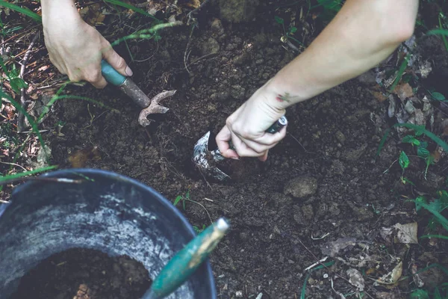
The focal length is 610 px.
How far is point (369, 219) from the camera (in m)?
1.064
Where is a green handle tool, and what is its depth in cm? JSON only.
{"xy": [125, 84], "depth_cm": 103.5}
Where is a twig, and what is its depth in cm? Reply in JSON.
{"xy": [22, 90], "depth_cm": 109.0}
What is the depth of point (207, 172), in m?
1.089
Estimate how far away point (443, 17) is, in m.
1.153
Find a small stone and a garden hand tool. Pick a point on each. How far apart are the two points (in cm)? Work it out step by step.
Small stone: pixel (301, 187), depth ~ 106.2 cm
Garden hand tool: pixel (216, 155), depth ~ 106.2 cm
Difference across the image ~ 15.7 cm
Depth difference = 106.2 - 106.2 = 0.0 cm
Straight-line distance = sqrt(difference across the image**2 + depth difference**2) = sqrt(15.7**2 + 0.0**2) = 15.7 cm
